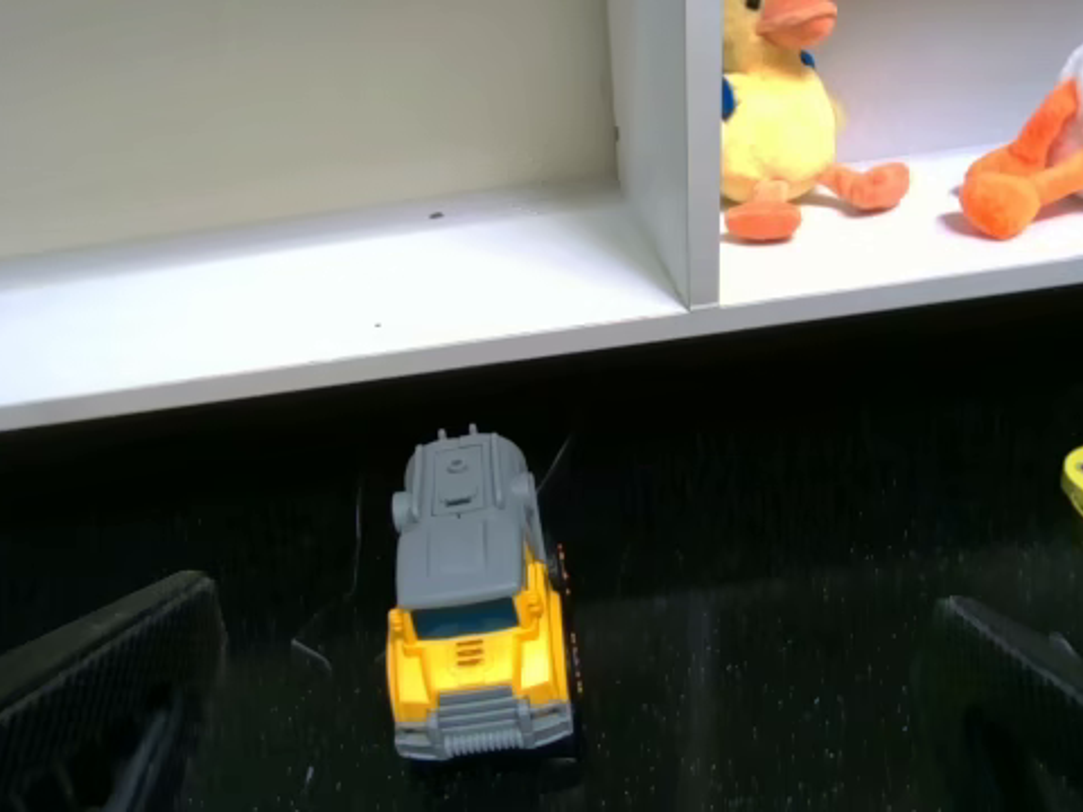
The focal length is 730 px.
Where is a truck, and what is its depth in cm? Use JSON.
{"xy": [477, 610], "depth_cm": 22.4}
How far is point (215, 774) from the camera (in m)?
0.254
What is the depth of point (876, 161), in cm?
46.2
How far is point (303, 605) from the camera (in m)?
0.316
